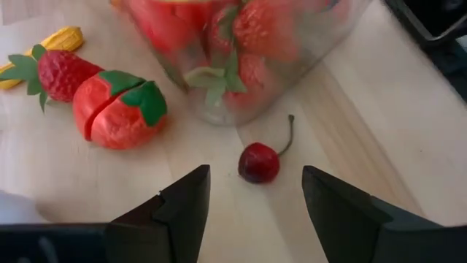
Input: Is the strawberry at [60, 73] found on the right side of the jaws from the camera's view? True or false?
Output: False.
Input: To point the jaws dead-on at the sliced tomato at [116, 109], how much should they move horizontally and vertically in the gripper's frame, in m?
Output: left 0.067 / up 0.028
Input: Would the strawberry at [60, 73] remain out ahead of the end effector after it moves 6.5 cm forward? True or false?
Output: False.
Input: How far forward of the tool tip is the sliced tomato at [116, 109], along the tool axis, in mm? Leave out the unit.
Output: 12
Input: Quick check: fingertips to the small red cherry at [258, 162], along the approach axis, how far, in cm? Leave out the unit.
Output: 1.4
